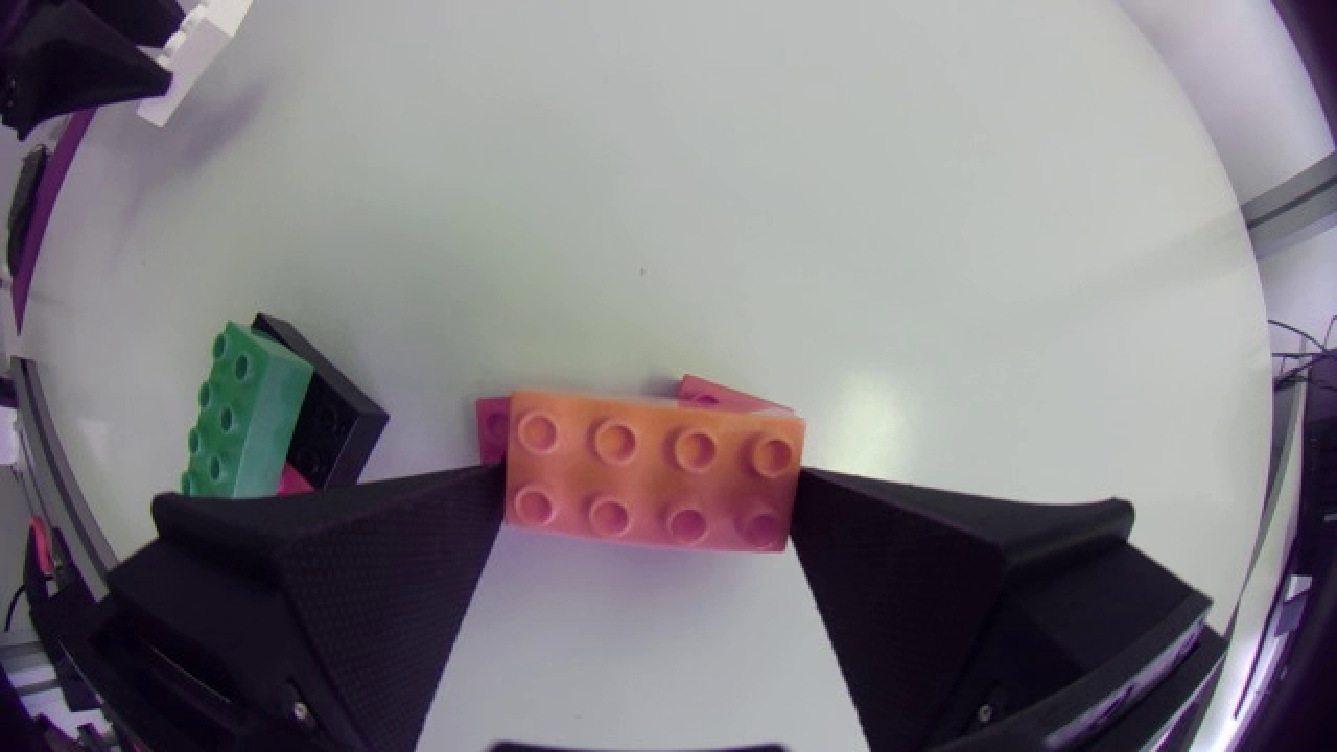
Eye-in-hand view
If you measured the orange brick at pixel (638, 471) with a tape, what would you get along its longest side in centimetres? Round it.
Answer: 6 cm
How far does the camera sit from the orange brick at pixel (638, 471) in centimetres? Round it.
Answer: 10 cm
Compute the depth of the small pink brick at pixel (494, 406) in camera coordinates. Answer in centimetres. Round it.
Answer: 12 cm
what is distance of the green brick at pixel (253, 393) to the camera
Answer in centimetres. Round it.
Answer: 10 cm
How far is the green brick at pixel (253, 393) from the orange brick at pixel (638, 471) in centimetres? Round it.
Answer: 11 cm
